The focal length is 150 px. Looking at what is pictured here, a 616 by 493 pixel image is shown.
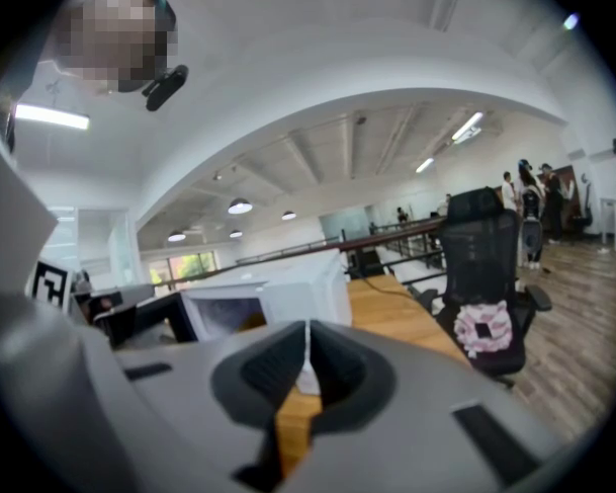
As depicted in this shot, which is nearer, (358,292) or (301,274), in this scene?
(301,274)

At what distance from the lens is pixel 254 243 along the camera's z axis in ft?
20.66

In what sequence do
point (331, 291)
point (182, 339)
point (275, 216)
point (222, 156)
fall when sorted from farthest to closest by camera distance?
point (275, 216), point (222, 156), point (182, 339), point (331, 291)

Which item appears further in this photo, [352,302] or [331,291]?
[352,302]

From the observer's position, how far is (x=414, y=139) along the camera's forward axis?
133.52 inches

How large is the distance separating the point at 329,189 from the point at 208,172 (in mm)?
4785

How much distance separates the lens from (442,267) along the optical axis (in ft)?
6.33

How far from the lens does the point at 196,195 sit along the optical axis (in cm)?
425.9

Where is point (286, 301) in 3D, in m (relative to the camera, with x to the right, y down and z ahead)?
(-0.031, 0.081, 0.217)

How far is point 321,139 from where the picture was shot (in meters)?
3.59

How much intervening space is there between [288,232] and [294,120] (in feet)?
16.39

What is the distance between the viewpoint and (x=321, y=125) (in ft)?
9.93

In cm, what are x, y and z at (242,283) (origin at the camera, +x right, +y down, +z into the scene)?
(-13.0, 7.4, 28.3)

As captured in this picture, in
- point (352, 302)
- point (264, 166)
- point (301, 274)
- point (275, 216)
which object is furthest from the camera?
point (275, 216)

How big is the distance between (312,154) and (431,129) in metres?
3.57

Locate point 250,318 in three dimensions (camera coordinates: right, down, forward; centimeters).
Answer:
(-18.5, 23.1, 44.8)

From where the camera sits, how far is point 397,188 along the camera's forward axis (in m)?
4.94

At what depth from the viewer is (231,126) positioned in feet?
3.97

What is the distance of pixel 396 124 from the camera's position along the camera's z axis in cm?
291.6

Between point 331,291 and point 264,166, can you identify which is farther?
point 264,166

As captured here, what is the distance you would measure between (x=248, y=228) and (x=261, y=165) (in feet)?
9.52

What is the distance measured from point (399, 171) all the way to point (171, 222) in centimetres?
870.6

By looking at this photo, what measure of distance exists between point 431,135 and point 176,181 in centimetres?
598.3
